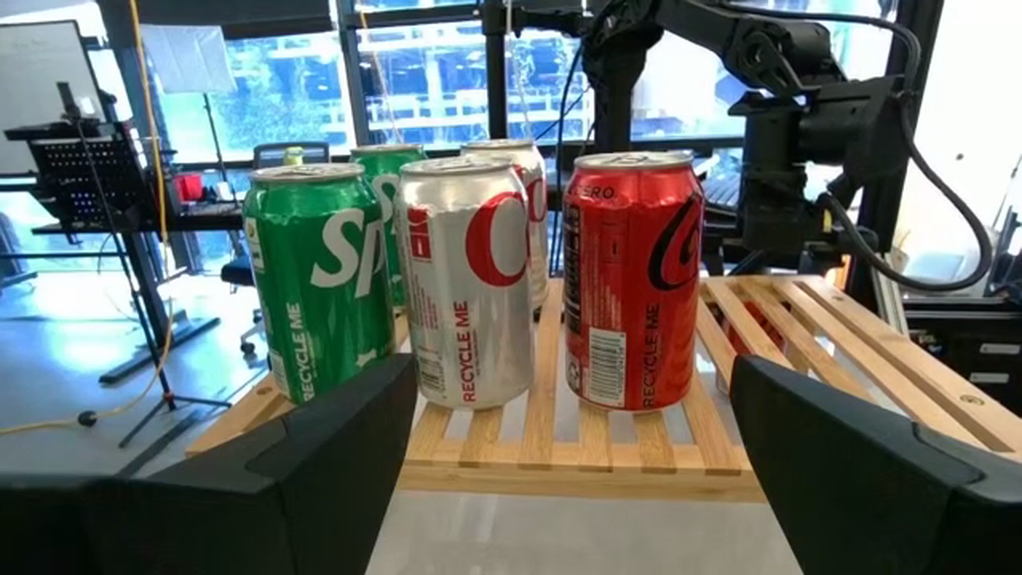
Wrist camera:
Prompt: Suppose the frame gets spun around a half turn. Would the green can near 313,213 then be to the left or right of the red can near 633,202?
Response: right

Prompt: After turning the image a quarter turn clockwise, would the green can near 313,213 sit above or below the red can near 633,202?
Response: above

